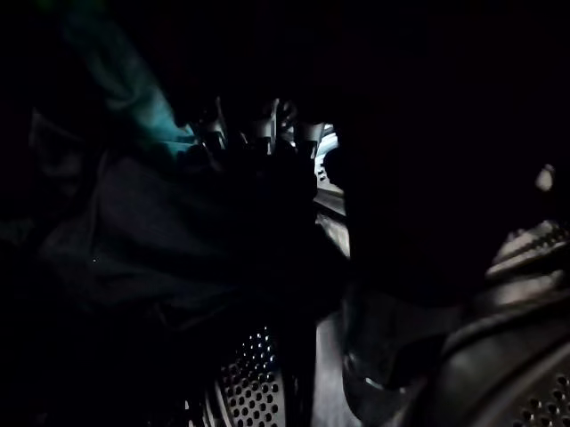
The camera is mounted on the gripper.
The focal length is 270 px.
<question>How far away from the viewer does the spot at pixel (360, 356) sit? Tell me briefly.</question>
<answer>The estimated depth of the spot at pixel (360, 356) from the camera is 97mm.</answer>
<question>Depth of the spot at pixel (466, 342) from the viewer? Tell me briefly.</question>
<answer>In camera coordinates, the spot at pixel (466, 342) has a depth of 175mm.</answer>
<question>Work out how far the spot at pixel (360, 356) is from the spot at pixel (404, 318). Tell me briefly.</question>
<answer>The distance of the spot at pixel (360, 356) from the spot at pixel (404, 318) is about 22mm.</answer>
